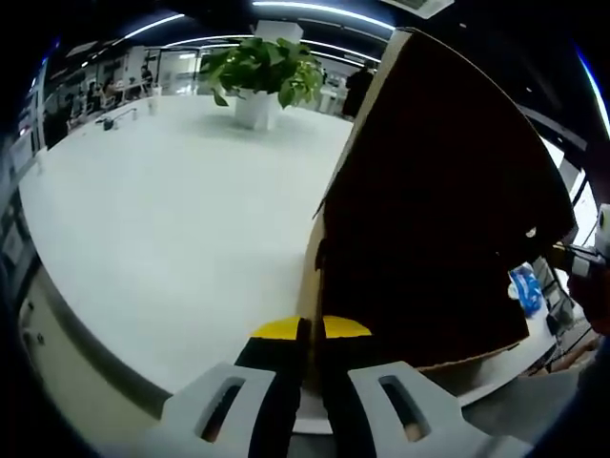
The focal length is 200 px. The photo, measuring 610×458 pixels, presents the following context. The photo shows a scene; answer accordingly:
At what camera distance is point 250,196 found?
307 mm

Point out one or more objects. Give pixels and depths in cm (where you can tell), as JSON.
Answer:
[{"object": "brown cardboard shoe box lid", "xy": [438, 210]}, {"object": "potted plant", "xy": [260, 67], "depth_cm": 37.2}, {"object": "white table", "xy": [172, 219], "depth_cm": 22.9}]

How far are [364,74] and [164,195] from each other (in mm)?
2939

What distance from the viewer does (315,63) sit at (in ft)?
1.55

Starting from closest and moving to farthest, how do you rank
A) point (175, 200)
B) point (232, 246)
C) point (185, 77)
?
1. point (232, 246)
2. point (175, 200)
3. point (185, 77)

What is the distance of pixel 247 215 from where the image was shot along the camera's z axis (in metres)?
0.27

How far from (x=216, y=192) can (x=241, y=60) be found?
0.38m

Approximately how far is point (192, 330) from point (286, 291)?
10.8cm

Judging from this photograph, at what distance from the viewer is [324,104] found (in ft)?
9.53

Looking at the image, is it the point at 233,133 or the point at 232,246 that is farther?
the point at 233,133

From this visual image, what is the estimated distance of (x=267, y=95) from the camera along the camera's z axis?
1.519 ft

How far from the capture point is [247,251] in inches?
9.05

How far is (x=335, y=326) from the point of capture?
93 mm

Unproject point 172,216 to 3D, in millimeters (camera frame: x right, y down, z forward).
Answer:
(-197, -15, 234)

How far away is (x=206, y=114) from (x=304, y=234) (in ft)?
2.25

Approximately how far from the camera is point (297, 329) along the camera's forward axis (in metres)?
0.10

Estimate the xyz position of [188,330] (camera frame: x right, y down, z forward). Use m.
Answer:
(-0.116, 0.096, 0.142)

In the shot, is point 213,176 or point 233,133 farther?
point 233,133
